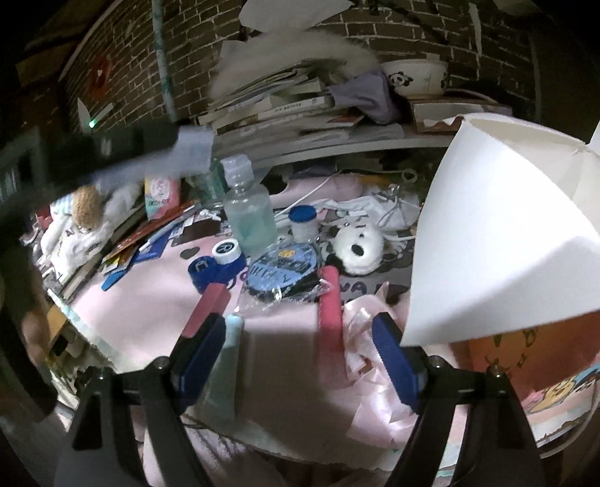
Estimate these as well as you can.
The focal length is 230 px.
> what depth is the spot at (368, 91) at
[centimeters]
27.5 centimeters.
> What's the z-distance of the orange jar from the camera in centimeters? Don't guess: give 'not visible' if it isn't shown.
not visible
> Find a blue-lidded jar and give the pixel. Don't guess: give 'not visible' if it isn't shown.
(303, 221)
